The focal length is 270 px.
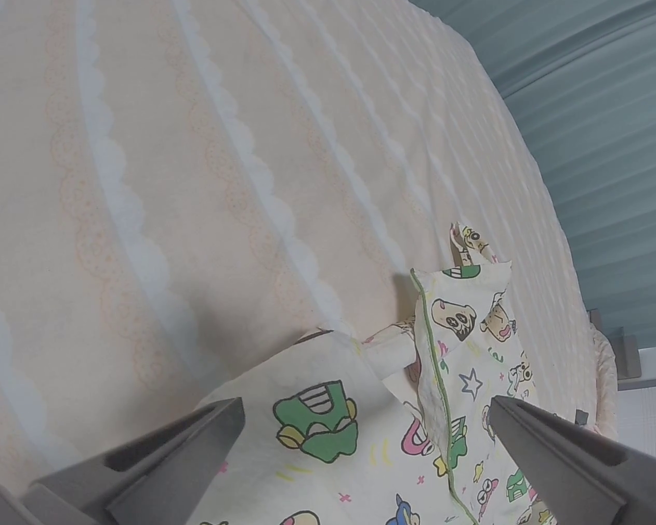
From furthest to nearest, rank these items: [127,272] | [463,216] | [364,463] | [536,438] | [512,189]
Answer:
1. [512,189]
2. [463,216]
3. [364,463]
4. [127,272]
5. [536,438]

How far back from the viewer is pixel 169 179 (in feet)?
0.42

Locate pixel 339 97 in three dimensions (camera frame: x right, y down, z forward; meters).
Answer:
(0.007, -0.151, 0.225)

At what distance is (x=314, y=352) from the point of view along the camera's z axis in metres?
0.12

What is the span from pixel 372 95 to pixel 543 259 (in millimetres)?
555

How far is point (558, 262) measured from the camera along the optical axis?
2.113 ft

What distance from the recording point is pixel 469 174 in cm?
34.7

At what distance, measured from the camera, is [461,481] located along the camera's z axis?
174 mm

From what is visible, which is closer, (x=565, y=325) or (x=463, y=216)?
(x=463, y=216)

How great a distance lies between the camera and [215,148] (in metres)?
0.15

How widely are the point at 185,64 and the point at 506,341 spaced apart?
14.51 inches

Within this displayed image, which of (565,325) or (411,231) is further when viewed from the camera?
(565,325)

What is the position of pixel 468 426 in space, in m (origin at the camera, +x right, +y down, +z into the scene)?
(0.121, 0.147, 0.195)

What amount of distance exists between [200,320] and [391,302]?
0.13 m

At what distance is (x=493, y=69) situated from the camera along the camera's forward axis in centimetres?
98.3

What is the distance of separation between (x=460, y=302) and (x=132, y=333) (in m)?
0.23

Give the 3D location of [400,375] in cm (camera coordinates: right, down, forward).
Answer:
(4.8, 7.8, 17.1)

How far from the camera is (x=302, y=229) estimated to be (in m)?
0.17

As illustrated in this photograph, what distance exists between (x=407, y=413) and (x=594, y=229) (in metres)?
1.55

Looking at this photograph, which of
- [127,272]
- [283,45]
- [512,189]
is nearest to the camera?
[127,272]

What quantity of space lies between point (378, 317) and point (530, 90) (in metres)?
1.44

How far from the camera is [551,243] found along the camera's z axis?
632 mm

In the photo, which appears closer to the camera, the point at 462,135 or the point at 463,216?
the point at 463,216
